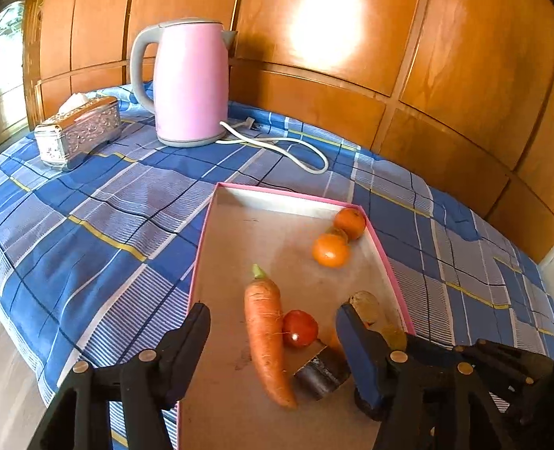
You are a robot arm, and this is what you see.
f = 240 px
### Along the viewing direction, how far away is the spot at x=258, y=117 (m)?
0.530 m

### Along the viewing direction, how far away is the spot at x=184, y=171 (m)?
0.343 m

### Along the viewing direction, how far away is the spot at x=245, y=304 (m)?
0.176 m

### Along the viewing direction, how far away is the spot at x=126, y=86 (m)?
0.551 m

### Along the viewing direction, how far away is the spot at x=405, y=110 (m)?
0.442 m

### Along the viewing direction, how far away is the spot at x=369, y=337 (m)?
0.085 m

